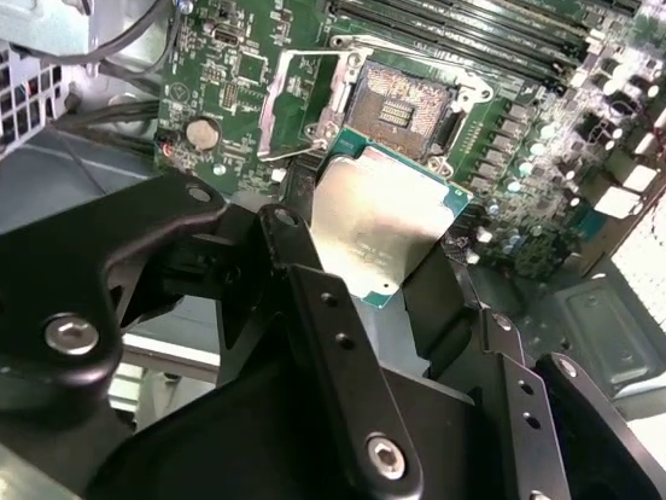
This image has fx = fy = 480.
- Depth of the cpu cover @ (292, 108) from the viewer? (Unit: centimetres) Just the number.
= 30
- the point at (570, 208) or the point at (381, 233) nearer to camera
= point at (381, 233)
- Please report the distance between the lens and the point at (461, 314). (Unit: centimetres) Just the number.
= 13
